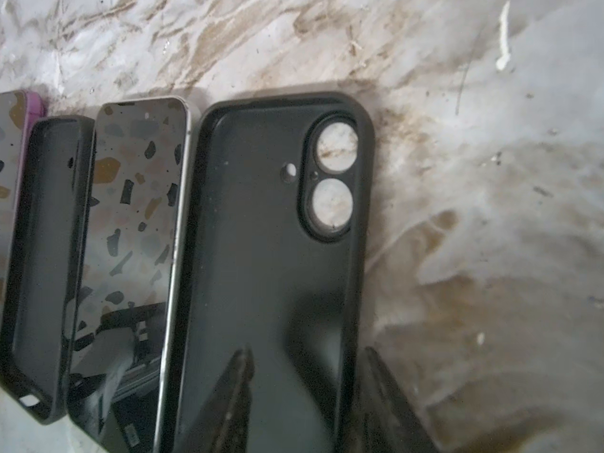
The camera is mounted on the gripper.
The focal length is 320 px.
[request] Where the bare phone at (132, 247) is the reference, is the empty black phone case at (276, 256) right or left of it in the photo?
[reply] right
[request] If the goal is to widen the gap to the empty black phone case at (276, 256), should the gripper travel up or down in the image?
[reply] down
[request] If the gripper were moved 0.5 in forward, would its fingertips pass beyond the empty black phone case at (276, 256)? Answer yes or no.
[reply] no
